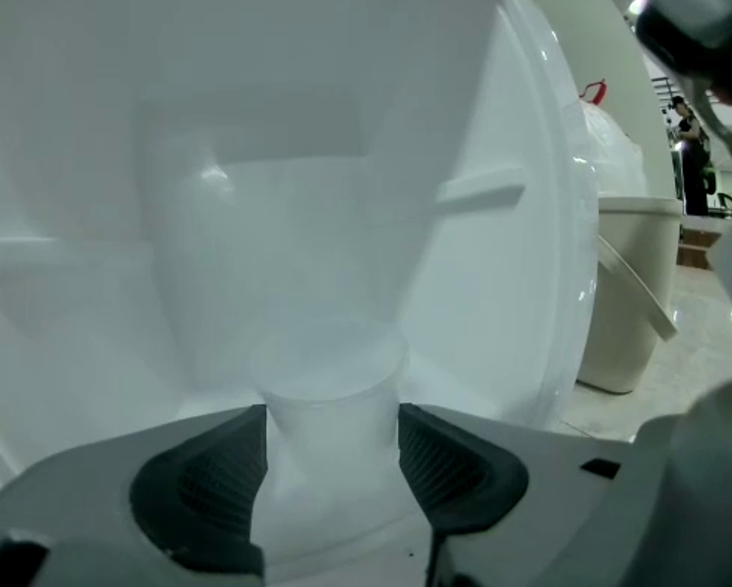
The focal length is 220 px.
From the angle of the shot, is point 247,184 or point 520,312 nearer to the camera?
point 520,312

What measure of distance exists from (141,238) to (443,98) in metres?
0.231

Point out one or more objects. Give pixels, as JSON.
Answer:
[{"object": "disposable cup", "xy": [333, 384]}]

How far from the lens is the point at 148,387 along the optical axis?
0.108 meters

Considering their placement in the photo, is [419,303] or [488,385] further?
[419,303]

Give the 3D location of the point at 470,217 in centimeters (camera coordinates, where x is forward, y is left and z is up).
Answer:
(12.4, -6.1, 4.4)

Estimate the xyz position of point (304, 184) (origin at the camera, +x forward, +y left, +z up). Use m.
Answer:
(0.176, 0.050, 0.093)

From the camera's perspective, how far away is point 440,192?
0.137 metres

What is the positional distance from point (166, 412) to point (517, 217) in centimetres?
26.2

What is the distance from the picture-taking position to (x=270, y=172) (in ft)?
0.535

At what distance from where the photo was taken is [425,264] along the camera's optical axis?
163 mm

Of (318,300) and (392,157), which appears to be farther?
(318,300)

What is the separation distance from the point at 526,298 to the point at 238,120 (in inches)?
9.43

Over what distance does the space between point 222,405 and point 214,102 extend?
0.264m

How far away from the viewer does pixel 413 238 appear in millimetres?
167

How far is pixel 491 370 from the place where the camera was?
131mm

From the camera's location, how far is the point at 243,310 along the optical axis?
172 millimetres

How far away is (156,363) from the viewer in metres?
0.122
